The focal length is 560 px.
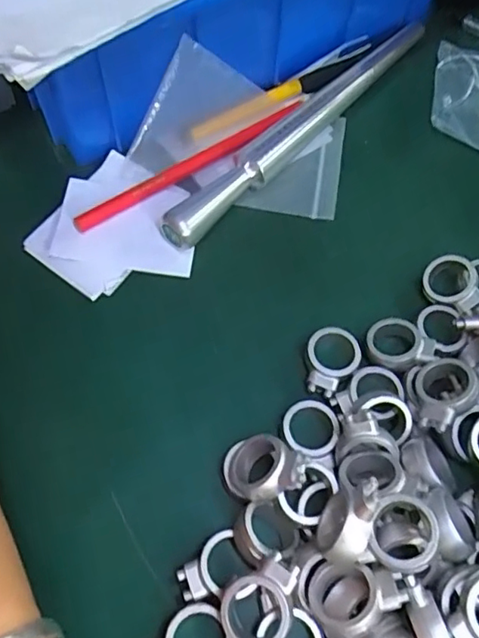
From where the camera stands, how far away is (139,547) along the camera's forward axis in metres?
0.231

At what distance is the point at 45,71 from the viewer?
24.0 cm

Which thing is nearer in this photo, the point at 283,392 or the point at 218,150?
the point at 283,392

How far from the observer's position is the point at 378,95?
0.351 meters

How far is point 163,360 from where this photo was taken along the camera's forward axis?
0.275 m

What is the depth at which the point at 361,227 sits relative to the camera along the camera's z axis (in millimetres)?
318

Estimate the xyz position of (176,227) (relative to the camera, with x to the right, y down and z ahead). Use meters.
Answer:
(-0.032, -0.047, 0.286)

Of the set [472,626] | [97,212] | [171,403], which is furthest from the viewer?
[97,212]

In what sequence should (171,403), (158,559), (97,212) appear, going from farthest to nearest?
(97,212)
(171,403)
(158,559)

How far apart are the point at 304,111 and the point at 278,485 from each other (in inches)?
8.53

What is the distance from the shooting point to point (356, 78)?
343mm

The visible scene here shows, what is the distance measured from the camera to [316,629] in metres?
0.213

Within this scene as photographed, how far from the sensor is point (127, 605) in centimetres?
22.0

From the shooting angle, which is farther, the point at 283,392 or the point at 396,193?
the point at 396,193

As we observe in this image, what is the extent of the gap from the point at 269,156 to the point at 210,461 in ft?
0.553

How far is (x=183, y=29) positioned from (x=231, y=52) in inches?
1.60

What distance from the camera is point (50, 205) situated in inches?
11.92

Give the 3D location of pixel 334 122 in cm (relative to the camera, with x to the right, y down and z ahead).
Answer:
(5.8, -12.0, 33.8)

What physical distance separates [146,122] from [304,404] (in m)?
0.171

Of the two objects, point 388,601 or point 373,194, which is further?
point 373,194

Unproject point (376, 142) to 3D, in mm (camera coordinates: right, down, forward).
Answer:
(86, -110, 347)

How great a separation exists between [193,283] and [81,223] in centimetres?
6.8

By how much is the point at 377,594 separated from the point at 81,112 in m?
0.273
